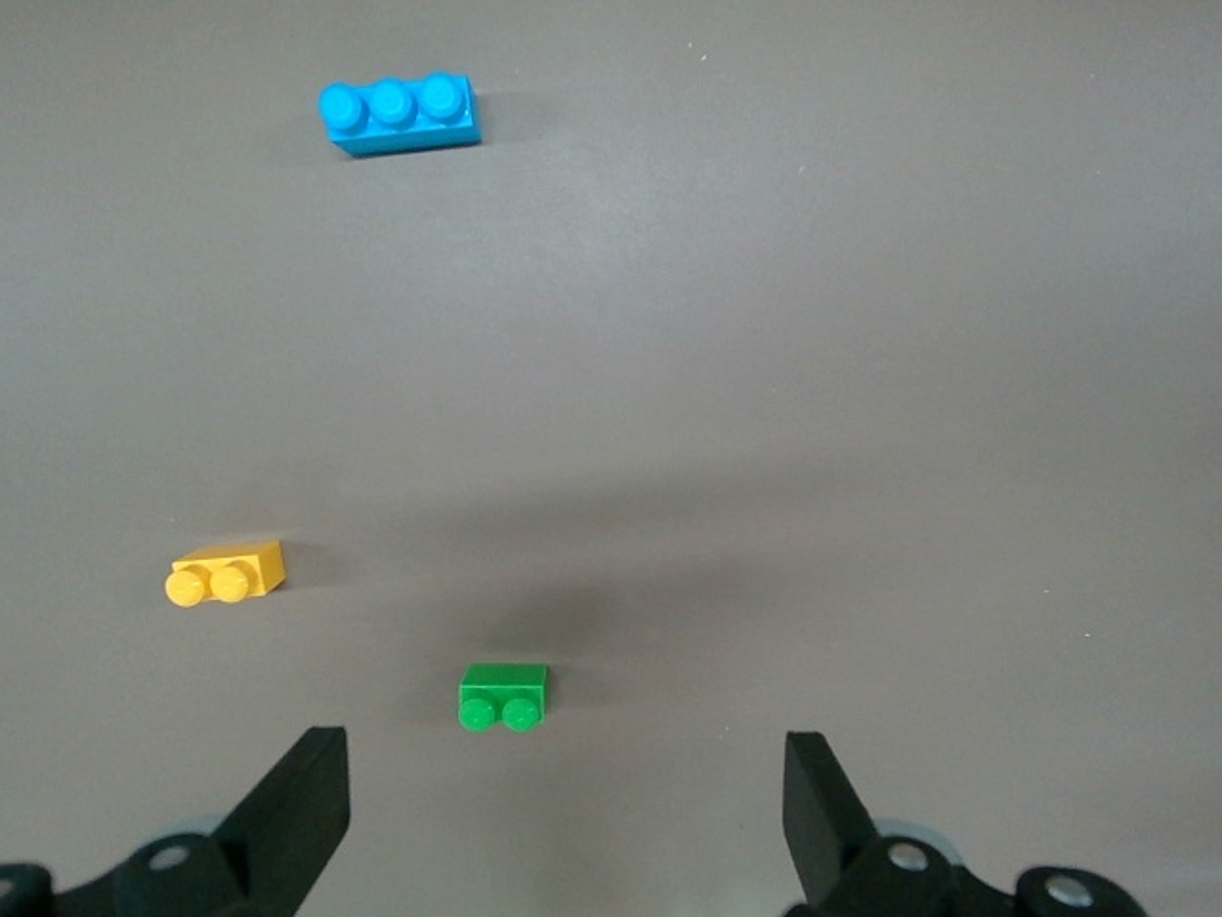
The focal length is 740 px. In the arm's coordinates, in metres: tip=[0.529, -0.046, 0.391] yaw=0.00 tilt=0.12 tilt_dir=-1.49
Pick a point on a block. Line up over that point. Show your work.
Block: pixel (392, 115)
Going straight down, the gripper lands at: (597, 439)
Gap right in the picture ≈ -0.124 m
Gap up in the picture ≈ 0.218 m
Picture right, in the arm's axes = (cos(yaw), sin(yaw)) = (cos(0.00), sin(0.00)) = (1.000, 0.000)
Picture up, in the arm's axes = (-sin(yaw), cos(yaw)) = (0.000, 1.000)
Move = gap right × picture right + gap up × picture up = -0.124 × (1.000, 0.000) + 0.218 × (0.000, 1.000) = (-0.124, 0.218) m
Target = tip + move = (0.529, -0.046) + (-0.124, 0.218) = (0.405, 0.172) m
Length of the move = √((-0.124)² + 0.218²) = 0.251 m
Lined up before the move (within 0.02 m)? 0.251 ≥ 0.02, so no
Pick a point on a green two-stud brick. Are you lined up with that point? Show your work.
Green two-stud brick: pixel (503, 692)
Going straight down, the gripper lands at: (597, 439)
Gap right in the picture ≈ -0.073 m
Gap up in the picture ≈ -0.180 m
Picture right, in the arm's axes = (cos(yaw), sin(yaw)) = (cos(0.00), sin(0.00)) = (1.000, 0.000)
Picture up, in the arm's axes = (-sin(yaw), cos(yaw)) = (0.000, 1.000)
Move = gap right × picture right + gap up × picture up = -0.073 × (1.000, 0.000) + (-0.180) × (0.000, 1.000) = (-0.073, -0.180) m
Target = tip + move = (0.529, -0.046) + (-0.073, -0.180) = (0.456, -0.226) m
Length of the move = √((-0.073)² + (-0.180)²) = 0.194 m
Lined up (within 0.02 m)? 0.194 ≥ 0.02, so no
